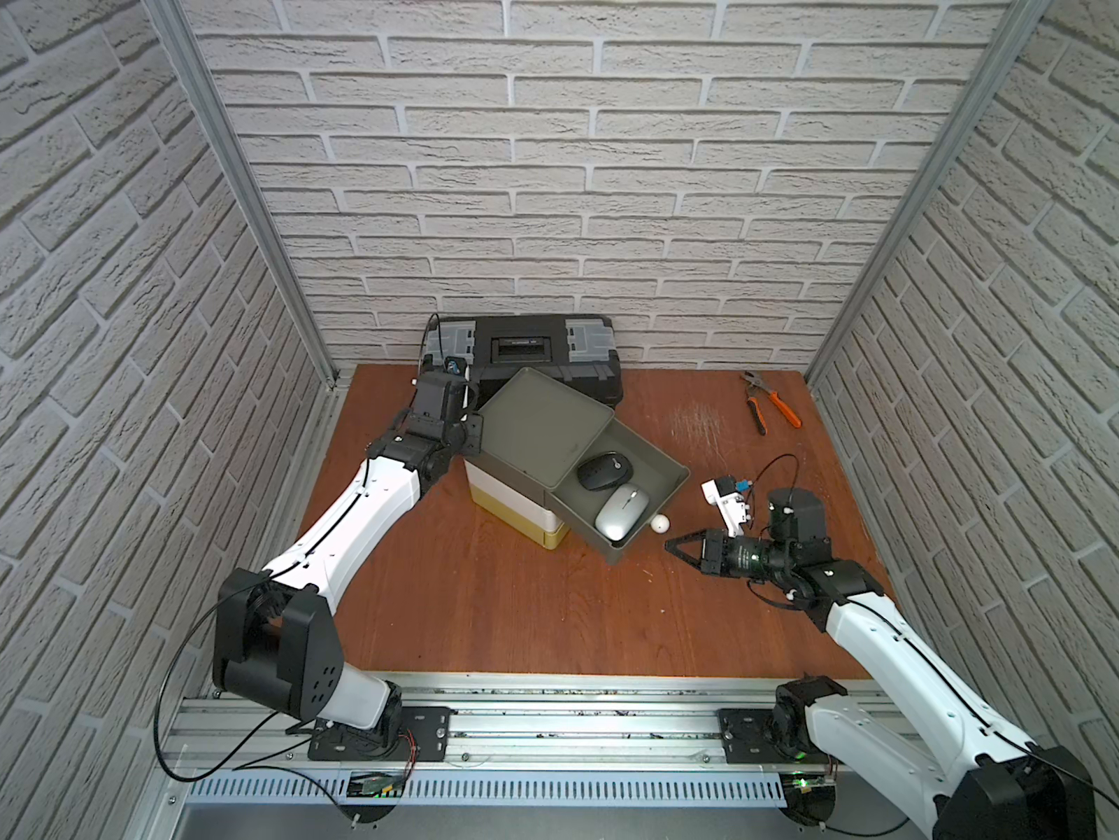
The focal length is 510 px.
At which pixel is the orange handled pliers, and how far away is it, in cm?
(752, 394), 119.7 cm
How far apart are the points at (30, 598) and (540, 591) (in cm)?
65.8
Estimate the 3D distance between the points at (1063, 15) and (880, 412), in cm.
62.6
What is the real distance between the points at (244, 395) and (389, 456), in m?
0.510
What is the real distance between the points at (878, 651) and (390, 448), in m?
0.563
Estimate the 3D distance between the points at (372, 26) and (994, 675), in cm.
133.3
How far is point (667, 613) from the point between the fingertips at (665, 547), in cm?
16.4
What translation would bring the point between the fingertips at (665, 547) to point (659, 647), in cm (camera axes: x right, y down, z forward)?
0.3, 17.9, 5.4
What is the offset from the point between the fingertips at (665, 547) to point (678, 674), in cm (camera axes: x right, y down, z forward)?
2.8, 21.2, 2.9
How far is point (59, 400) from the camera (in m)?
0.563
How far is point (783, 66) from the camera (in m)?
0.770
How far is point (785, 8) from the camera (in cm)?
71.4
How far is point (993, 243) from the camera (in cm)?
76.3
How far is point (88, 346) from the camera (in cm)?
59.7
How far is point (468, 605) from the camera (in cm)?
88.4
